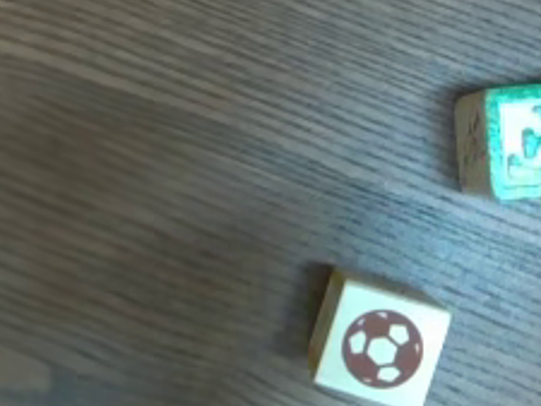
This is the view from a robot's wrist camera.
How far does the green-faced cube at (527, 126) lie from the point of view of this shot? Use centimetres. The depth is 21 centimetres.
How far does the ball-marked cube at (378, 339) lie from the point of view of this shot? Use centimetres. The depth is 21 centimetres.
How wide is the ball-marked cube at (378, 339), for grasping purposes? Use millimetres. 33 millimetres, roughly.
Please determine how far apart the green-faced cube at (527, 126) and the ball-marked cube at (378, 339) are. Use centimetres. 7 centimetres or so.
